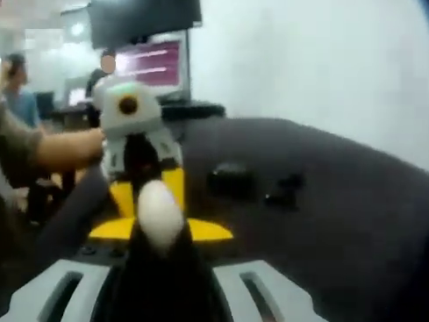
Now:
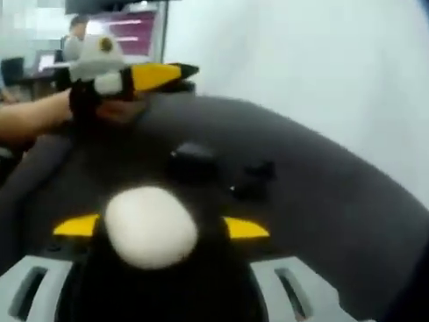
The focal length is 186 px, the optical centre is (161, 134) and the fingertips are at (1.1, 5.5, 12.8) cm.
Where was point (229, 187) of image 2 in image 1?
[262, 198]
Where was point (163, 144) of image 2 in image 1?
[203, 164]
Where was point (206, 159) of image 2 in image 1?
[243, 174]
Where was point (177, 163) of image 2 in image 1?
[215, 180]
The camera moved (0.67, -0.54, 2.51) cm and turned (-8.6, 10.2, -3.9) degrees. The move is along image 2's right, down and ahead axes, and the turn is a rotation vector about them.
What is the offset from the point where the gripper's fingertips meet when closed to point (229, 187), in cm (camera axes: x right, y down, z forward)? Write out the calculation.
In image 1: (262, 198)
Lens distortion: too large to triangulate
Depth: about 17.2 cm
Right of the camera: about 6.8 cm
Down from the camera: about 5.3 cm
From the fingertips = (right, down, depth) - fingertips = (6.8, 5.3, 17.2) - (1.1, 5.5, 12.8) = (5.7, -0.2, 4.4) cm
Between the fingers? no
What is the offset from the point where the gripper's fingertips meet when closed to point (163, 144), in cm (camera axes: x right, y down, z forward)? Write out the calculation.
In image 1: (203, 164)
Lens distortion: small
With the camera's turn undone = (203, 164) rotated by (8.6, -10.2, 3.9) degrees = (168, 137)
Parallax in y = 137 - 144 = -7 px, too small to triangulate
Depth: about 26.1 cm
Right of the camera = (x - centre x) * depth / focal length = (163 - 161) * 26.1 / 186 = 0.3 cm
Down from the camera = (y - centre y) * depth / focal length = (144 - 134) * 26.1 / 186 = 1.4 cm
From the fingertips = (right, down, depth) - fingertips = (0.3, 1.4, 26.1) - (1.1, 5.5, 12.8) = (-0.8, -4.1, 13.3) cm
Between the fingers? no
